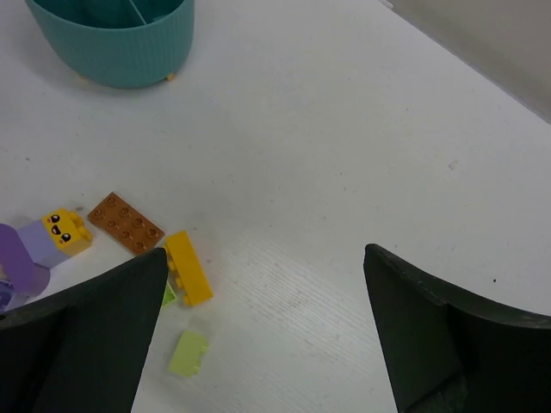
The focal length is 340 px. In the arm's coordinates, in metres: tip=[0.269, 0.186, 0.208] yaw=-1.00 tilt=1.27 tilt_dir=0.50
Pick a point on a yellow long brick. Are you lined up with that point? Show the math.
Yellow long brick: at (188, 267)
Going straight down, the gripper lands at: (228, 304)
Gap right in the picture ≈ -0.038 m
Gap up in the picture ≈ 0.027 m
Picture right, in the arm's axes = (cos(yaw), sin(yaw)) = (cos(-1.00), sin(-1.00)) = (0.540, -0.841)
Picture up, in the arm's axes = (-sin(yaw), cos(yaw)) = (0.841, 0.540)
Move = gap right × picture right + gap up × picture up = -0.038 × (0.540, -0.841) + 0.027 × (0.841, 0.540) = (0.002, 0.047) m
Target = tip + move = (0.269, 0.186) + (0.002, 0.047) = (0.271, 0.233) m
Distance to move = √(0.002² + 0.047²) = 0.047 m
Lined up (within 0.02 m)? 0.047 ≥ 0.02, so no
